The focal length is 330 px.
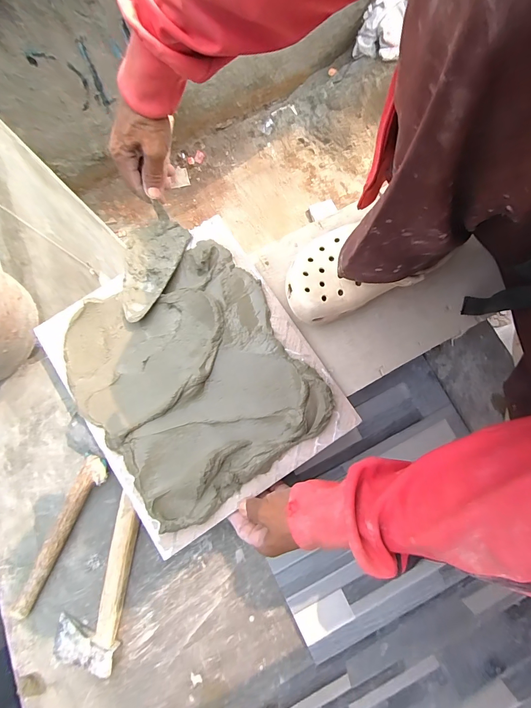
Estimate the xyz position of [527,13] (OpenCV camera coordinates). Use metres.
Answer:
(0.075, -0.098, 0.091)

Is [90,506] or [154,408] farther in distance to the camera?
[90,506]

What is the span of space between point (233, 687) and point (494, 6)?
0.67m

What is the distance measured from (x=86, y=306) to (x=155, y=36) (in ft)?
0.99

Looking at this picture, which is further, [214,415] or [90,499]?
[90,499]

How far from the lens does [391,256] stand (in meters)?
0.33

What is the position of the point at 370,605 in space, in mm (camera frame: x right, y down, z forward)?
(144, 343, 460)

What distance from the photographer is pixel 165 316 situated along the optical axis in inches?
17.62

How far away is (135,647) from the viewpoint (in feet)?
1.55

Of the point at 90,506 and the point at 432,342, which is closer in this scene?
the point at 432,342

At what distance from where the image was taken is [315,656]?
0.46 meters

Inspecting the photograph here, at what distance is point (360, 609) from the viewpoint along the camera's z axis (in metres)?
0.46

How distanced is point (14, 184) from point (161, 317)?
21.27 inches

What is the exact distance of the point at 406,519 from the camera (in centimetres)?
27.2

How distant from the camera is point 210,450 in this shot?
0.42 meters

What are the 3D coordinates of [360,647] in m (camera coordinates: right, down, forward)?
(0.126, 0.383, 0.443)

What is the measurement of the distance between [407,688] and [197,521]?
288 mm

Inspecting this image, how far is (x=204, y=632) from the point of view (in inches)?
18.55

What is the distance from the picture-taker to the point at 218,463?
403 mm

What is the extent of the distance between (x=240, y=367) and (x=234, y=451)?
0.342 feet

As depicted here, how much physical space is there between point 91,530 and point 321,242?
525 millimetres
